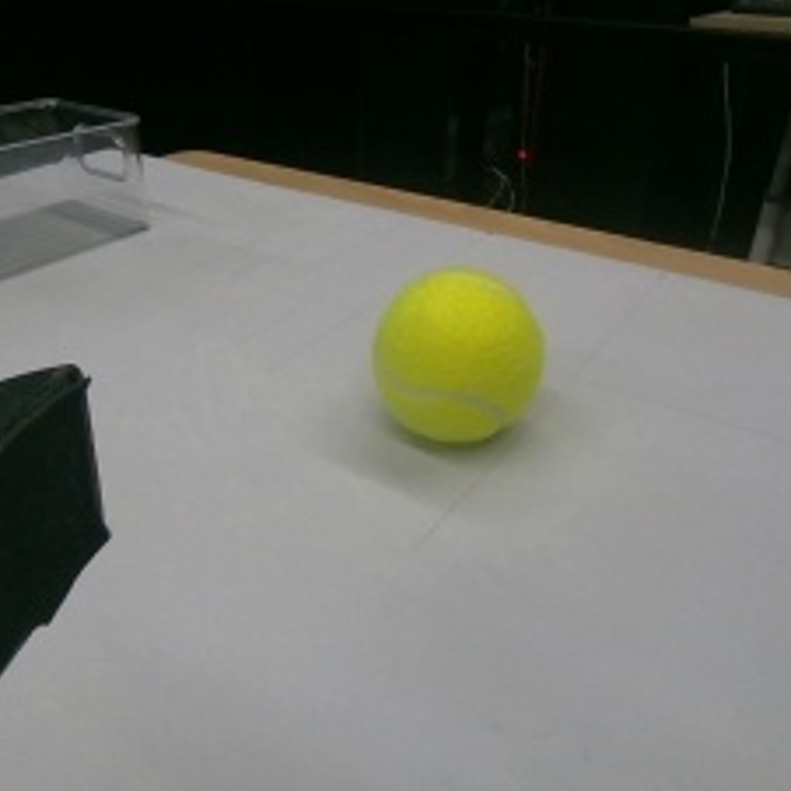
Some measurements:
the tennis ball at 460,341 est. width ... 6.2 cm
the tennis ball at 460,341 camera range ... 26.6 cm
